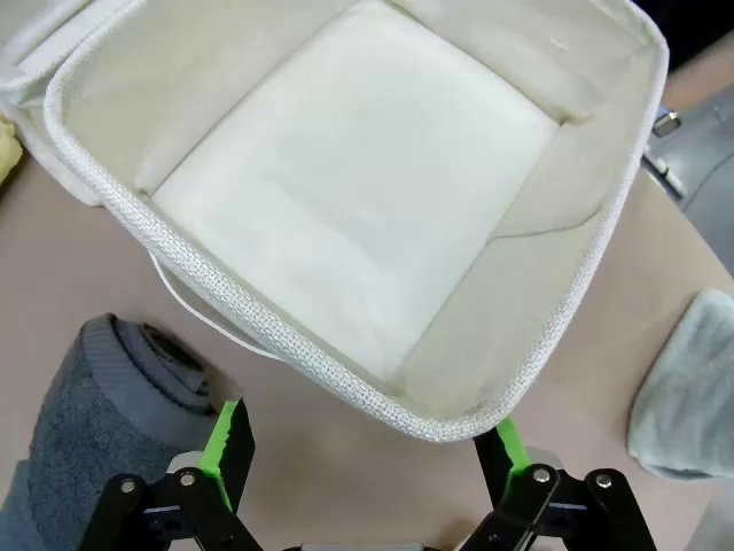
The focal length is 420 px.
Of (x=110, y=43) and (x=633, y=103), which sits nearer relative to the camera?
(x=110, y=43)

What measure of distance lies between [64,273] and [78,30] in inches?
8.96

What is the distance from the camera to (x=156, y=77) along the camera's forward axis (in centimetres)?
17.8

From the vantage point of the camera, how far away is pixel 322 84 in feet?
0.92

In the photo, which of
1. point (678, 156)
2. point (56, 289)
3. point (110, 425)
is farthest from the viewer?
point (678, 156)

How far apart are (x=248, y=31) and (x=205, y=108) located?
5.6 centimetres

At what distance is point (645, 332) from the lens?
0.965 feet

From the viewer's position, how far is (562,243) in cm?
17.1

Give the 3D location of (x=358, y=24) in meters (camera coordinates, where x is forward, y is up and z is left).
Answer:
(0.293, 0.211, 0.008)

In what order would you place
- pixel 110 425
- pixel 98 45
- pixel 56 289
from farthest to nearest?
pixel 56 289
pixel 110 425
pixel 98 45

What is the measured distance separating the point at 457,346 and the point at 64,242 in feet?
0.86

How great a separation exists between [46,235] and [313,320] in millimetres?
204

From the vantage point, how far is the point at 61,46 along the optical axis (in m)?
0.25

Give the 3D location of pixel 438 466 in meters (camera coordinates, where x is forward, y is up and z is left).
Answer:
(0.249, -0.117, -0.045)

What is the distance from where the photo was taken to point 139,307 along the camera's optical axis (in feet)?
0.78

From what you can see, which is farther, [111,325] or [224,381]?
[224,381]

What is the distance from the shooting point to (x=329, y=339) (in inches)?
9.85

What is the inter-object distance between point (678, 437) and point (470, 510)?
0.510ft

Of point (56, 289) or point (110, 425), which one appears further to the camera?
point (56, 289)

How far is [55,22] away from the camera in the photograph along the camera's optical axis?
9.58 inches

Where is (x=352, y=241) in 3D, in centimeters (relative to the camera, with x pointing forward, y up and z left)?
(26.1, 2.7, 1.0)

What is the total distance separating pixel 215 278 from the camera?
118 mm

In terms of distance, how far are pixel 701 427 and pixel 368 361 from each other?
23.2 cm
